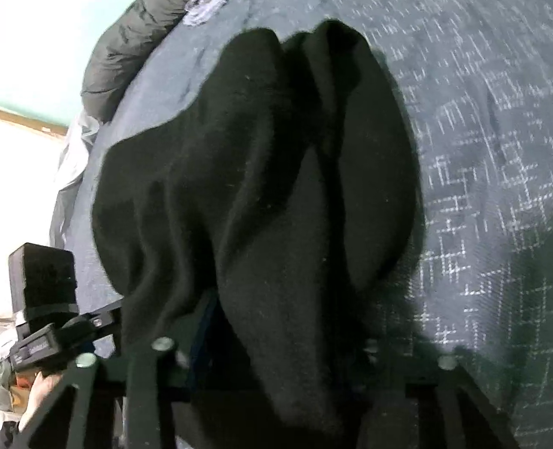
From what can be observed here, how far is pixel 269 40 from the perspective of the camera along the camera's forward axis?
4.49 inches

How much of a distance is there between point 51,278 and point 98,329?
0.097 m

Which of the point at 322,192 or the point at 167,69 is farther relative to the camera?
the point at 167,69

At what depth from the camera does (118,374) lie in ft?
0.200

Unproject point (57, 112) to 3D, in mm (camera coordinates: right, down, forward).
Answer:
(-1595, -836, 1298)

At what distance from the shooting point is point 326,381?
0.220 feet

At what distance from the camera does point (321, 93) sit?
0.385ft

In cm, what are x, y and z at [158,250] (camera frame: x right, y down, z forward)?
(-6.3, 1.4, 13.0)

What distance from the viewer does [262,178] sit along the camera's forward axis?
0.101 meters

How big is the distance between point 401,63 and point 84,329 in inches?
10.11

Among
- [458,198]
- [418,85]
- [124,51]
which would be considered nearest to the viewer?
[458,198]

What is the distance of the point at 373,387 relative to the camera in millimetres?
61

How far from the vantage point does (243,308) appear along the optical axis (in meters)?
0.093

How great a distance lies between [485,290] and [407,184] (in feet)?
0.181

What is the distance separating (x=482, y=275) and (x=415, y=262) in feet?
0.102

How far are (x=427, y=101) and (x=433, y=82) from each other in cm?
1.4

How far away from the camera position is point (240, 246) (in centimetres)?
10.1

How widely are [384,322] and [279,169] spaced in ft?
0.259

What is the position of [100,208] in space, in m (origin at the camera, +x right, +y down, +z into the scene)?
(-0.126, -0.012, 0.158)

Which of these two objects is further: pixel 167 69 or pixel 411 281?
pixel 167 69

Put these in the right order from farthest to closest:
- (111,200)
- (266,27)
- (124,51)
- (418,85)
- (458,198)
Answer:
1. (124,51)
2. (266,27)
3. (111,200)
4. (418,85)
5. (458,198)

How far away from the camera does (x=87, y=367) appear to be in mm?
58

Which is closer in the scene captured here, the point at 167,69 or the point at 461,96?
the point at 461,96
